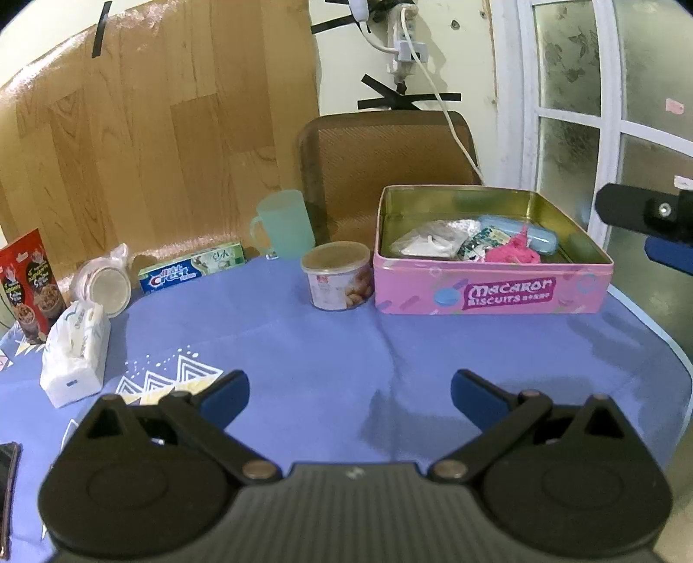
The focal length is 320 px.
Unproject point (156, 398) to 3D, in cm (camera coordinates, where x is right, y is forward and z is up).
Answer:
(-20.3, 27.1, -10.4)

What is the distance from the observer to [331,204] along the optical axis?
57.4 cm

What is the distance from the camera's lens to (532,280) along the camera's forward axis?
0.309 metres

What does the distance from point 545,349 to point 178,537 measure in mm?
339

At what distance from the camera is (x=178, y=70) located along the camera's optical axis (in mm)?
386

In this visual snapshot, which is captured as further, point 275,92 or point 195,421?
point 275,92

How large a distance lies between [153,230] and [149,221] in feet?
0.062

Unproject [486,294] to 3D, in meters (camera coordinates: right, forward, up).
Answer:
(0.141, 0.328, 0.002)

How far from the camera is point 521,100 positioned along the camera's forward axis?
55.0 centimetres

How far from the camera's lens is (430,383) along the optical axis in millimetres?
274

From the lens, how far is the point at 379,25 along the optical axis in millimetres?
439

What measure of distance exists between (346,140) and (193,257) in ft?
1.098

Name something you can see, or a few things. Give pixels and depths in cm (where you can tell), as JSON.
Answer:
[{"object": "pink tin", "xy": [493, 292], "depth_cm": 32.6}, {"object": "tissue pack", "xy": [76, 355]}, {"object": "table", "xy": [303, 347], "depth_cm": 32.7}]

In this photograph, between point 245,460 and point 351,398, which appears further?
point 351,398

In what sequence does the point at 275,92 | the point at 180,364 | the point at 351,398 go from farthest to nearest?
the point at 275,92
the point at 180,364
the point at 351,398

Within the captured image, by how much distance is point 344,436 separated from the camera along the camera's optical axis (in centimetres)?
23.4

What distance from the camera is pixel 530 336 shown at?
30.7cm

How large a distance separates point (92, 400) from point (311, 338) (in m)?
0.272
